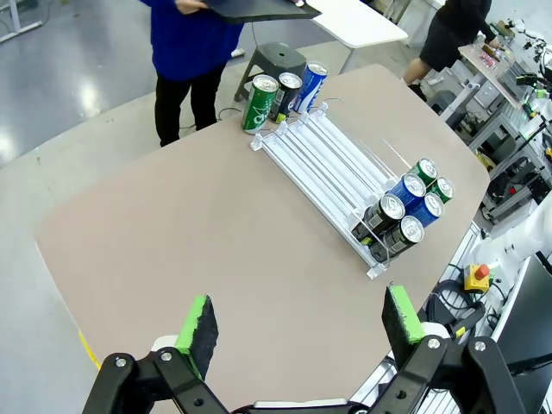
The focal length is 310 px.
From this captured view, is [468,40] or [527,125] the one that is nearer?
[527,125]

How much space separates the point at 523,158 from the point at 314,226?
7.864 feet

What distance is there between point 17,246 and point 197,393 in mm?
1608

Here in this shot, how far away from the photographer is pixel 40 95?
1542 mm

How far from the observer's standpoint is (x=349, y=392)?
47.3 cm

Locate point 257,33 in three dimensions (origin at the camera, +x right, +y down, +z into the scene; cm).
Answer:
(-15.1, -149.0, 233.3)

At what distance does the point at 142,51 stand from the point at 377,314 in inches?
91.27

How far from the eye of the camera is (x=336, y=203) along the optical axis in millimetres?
646

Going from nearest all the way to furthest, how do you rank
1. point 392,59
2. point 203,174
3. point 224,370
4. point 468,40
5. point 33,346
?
point 224,370 → point 203,174 → point 33,346 → point 468,40 → point 392,59

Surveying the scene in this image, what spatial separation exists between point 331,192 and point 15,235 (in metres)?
1.482

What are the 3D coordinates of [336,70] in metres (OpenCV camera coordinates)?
(0.517, -1.186, 2.425)

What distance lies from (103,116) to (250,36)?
1.423 m

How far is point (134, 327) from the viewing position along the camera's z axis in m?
0.435

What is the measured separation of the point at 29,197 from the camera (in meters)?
1.248

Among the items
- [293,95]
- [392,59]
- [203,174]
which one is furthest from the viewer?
[392,59]

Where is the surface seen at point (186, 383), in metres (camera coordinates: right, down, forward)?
(-0.027, 0.053, 0.084)

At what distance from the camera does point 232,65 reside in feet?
6.951

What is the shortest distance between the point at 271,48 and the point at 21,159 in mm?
1583

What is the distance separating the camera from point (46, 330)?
40.21 inches

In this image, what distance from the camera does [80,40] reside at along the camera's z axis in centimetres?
187.9

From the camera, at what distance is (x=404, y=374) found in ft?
0.257

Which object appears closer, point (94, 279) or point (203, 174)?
point (94, 279)

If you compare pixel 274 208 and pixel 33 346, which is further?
pixel 33 346
